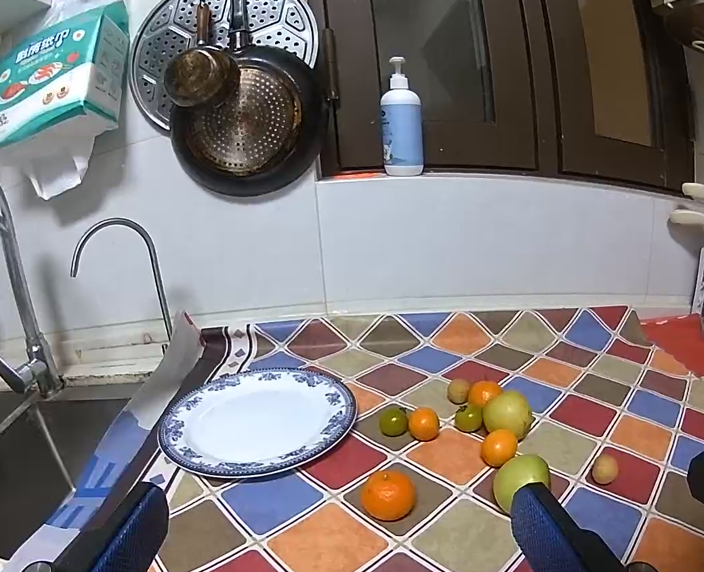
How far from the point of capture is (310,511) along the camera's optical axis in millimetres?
300

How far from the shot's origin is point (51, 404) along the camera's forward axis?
539 millimetres

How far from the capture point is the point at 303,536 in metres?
0.273

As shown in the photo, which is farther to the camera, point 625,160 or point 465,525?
point 625,160

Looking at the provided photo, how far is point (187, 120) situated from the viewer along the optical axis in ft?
1.734

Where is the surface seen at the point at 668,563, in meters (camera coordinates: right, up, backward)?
(0.246, -0.190, -0.192)

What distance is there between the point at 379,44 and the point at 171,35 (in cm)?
33.0

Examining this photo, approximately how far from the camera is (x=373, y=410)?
1.470 ft

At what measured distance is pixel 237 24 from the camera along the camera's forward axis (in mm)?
509

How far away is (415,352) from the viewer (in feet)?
1.952

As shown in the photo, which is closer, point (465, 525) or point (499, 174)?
point (465, 525)

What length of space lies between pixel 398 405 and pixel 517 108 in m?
0.536

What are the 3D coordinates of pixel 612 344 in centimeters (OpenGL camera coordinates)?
(42.5, -7.6, -58.0)

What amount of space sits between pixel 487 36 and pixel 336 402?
2.102ft

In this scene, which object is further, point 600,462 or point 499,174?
point 499,174

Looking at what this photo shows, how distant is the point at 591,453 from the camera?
1.105ft

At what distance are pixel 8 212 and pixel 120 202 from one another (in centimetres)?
19.6

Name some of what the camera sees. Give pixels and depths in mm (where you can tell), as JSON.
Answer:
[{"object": "green apple", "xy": [521, 480]}, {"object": "soap bottle", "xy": [402, 120], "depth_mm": 582}, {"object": "yellow-green apple", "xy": [507, 413], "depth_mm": 360}, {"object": "small tan fruit", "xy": [606, 467], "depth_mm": 290}, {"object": "empty blue-rimmed white plate", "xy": [258, 422], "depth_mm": 434}]
